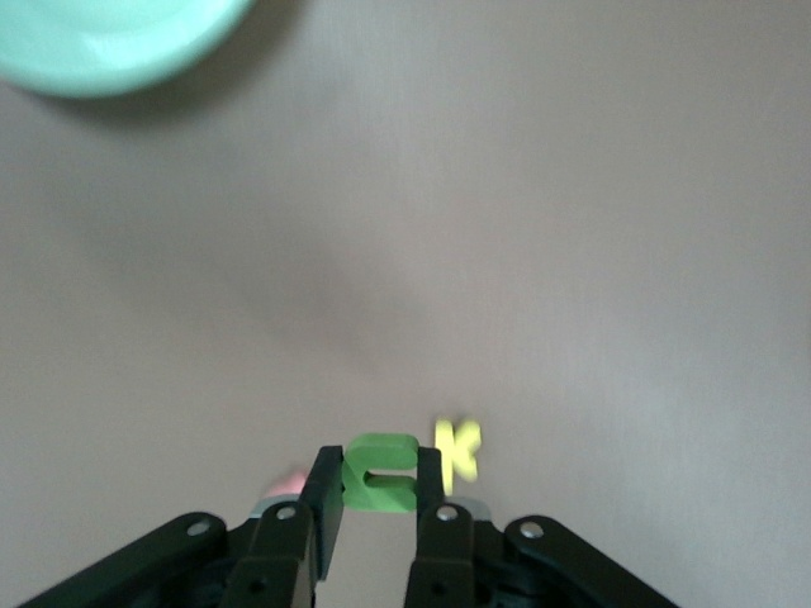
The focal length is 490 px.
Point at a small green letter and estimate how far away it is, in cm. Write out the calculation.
Pixel: (373, 450)
Endpoints: (377, 511), (382, 434)
Span in pixels = √((382 − 377)² + (511 − 434)²) = 77 px
Actual span ≈ 2.4 cm
Distance = focal length × actual span ÷ span in pixels = 490 × 2.4 ÷ 77 = 15.3 cm
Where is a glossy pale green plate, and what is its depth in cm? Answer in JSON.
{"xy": [63, 47], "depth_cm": 23.3}
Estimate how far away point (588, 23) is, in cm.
22.3
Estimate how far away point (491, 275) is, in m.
0.238
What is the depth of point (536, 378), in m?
0.241
